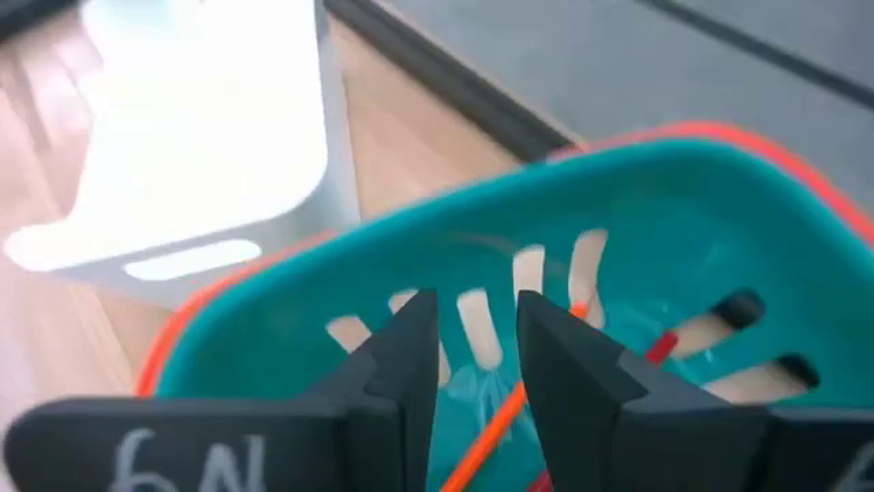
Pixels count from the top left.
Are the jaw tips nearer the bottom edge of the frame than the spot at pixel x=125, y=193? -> Yes.
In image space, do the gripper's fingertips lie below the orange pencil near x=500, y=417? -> No.
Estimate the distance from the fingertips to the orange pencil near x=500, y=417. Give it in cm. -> It's 11.0 cm.
